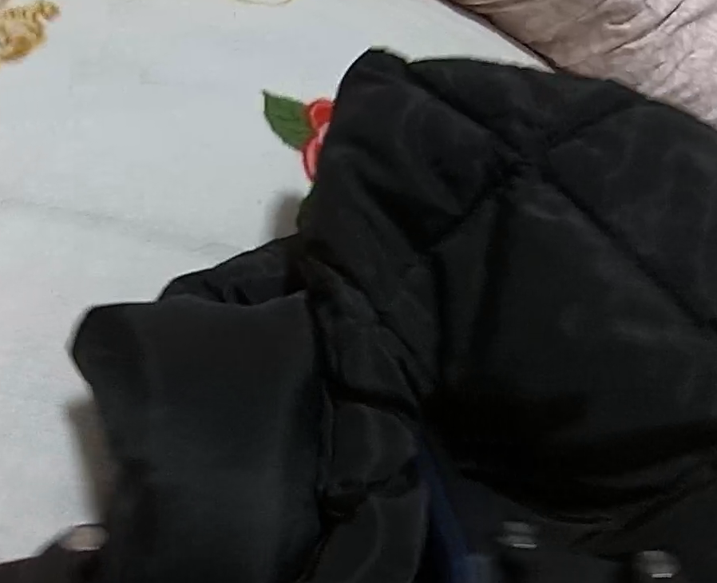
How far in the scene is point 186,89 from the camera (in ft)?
0.621

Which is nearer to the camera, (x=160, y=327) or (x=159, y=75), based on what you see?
(x=160, y=327)

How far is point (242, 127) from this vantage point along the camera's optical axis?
0.631 feet

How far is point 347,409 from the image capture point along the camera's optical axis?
9.5cm

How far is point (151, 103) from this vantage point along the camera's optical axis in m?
0.176

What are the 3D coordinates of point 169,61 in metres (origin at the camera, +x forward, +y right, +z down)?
(0.194, -0.083, -0.106)

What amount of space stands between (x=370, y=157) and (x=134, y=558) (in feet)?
0.313

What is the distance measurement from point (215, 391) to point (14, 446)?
66 millimetres

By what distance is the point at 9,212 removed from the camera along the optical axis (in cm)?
12.6

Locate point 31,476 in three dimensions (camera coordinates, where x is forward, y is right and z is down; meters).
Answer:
(0.096, -0.080, 0.046)

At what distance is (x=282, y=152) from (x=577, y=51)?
0.424 meters

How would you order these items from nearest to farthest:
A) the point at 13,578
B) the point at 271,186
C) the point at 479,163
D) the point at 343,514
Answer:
the point at 13,578
the point at 343,514
the point at 479,163
the point at 271,186

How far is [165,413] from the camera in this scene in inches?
3.07

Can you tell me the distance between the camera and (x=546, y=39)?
1.476 ft

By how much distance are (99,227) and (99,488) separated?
0.081m

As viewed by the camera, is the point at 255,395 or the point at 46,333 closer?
the point at 255,395

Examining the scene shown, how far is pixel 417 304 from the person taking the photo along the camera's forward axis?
0.107m

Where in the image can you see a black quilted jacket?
(583, 286)
